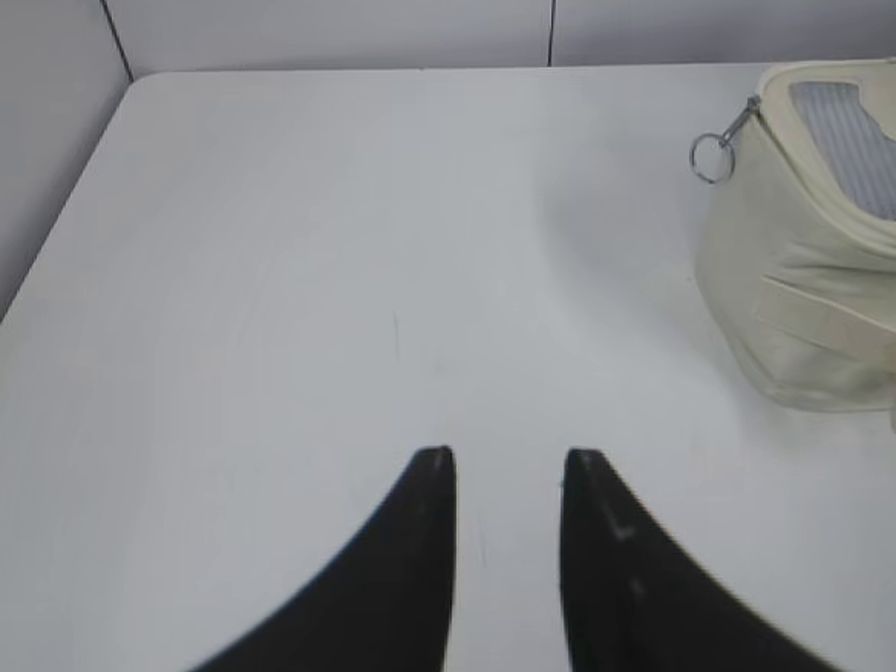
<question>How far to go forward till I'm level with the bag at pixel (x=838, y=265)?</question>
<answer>Roughly 250mm ahead of the tips.</answer>
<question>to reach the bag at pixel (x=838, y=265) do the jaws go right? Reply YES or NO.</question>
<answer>YES</answer>
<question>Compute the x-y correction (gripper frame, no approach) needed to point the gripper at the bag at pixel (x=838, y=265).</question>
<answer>Shift 164mm right and 41mm down.</answer>
